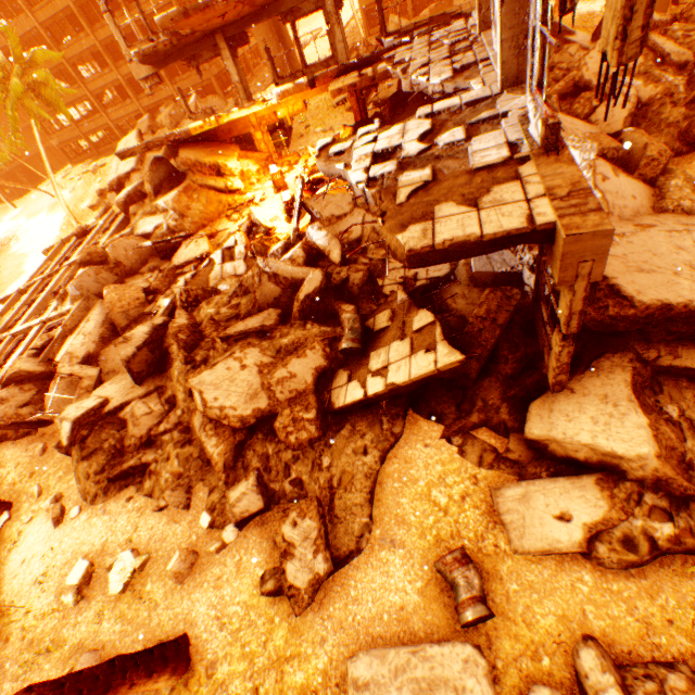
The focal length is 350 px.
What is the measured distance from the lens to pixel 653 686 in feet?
13.1

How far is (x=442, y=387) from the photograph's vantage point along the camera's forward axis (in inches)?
291

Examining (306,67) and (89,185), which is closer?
(306,67)

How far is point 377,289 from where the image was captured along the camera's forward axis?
30.2ft

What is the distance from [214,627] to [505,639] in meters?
4.63

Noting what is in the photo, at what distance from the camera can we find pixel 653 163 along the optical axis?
884 cm

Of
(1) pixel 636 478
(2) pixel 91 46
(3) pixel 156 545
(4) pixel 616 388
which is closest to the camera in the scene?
(1) pixel 636 478

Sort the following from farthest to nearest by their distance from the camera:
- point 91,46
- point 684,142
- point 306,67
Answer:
point 91,46 → point 306,67 → point 684,142

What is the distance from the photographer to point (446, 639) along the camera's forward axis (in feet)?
16.0

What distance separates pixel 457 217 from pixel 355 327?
3.56 meters

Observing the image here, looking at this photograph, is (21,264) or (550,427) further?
(21,264)

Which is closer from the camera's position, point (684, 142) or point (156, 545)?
point (156, 545)

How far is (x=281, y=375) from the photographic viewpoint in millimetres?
7746

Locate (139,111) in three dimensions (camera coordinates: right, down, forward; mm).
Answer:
(-23975, -27230, 40062)

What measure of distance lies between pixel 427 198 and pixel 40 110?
37.5 metres

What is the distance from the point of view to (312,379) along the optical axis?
7785 mm

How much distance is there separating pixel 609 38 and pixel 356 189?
13.8ft

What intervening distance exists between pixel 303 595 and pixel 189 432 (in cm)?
477

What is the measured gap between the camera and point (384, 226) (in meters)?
5.07

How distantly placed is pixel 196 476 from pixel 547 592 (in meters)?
6.94

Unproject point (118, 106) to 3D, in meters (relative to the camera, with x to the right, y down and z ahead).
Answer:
(-26.31, -27.69, 40.00)

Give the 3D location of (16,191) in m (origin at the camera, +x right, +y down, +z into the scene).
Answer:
(-47.55, -22.41, 49.97)

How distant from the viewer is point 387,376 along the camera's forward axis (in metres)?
6.62
